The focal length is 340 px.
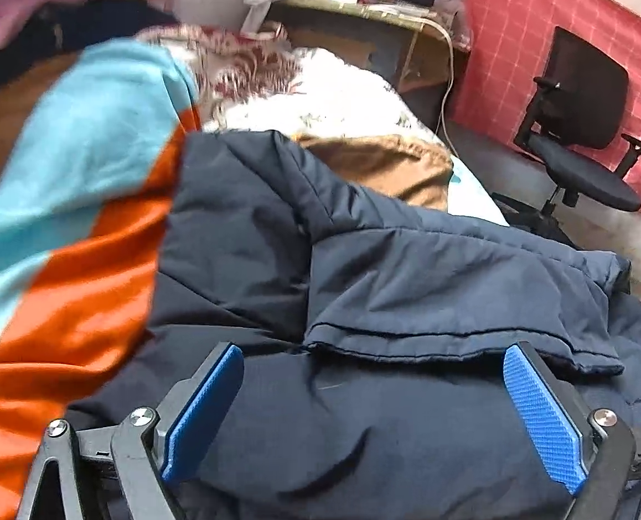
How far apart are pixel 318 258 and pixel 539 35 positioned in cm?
155.2

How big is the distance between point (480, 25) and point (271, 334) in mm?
1579

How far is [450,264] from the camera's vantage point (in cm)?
20.1

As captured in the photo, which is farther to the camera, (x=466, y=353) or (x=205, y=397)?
(x=466, y=353)

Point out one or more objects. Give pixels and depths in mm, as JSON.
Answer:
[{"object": "dark navy padded jacket", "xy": [424, 277], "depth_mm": 200}]

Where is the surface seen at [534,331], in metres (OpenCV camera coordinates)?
(0.125, 0.044, 0.168)

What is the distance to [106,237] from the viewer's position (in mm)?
222

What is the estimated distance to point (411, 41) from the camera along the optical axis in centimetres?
49.9

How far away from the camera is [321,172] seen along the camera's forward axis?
244 millimetres

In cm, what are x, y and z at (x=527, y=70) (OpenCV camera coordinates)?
(88.7, -84.9, 111.8)

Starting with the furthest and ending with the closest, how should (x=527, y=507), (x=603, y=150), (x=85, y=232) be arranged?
1. (x=603, y=150)
2. (x=85, y=232)
3. (x=527, y=507)

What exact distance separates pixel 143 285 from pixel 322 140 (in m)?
0.219

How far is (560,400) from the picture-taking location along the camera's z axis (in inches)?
2.71

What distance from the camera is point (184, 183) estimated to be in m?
0.237

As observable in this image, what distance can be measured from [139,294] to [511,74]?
5.255ft

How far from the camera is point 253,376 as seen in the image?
17.3cm

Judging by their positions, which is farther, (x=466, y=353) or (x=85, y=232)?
(x=85, y=232)

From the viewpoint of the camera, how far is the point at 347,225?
0.748ft
